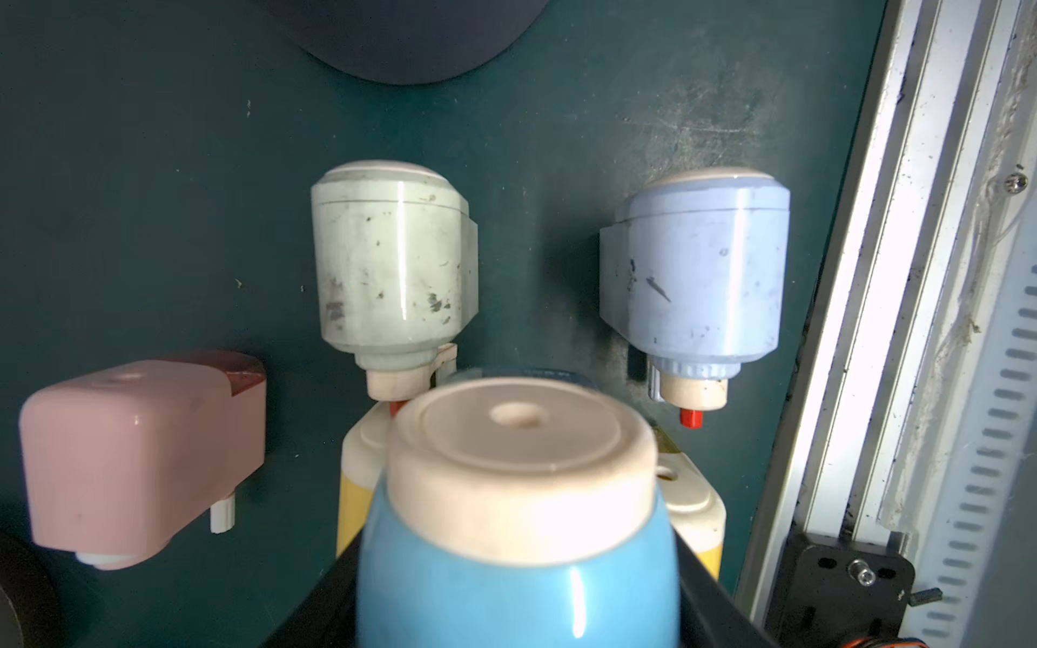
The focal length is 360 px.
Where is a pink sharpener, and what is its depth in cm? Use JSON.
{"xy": [142, 437], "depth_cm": 14.6}
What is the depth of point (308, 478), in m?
0.23
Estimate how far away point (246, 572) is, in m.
0.23
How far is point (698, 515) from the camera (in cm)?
13.7
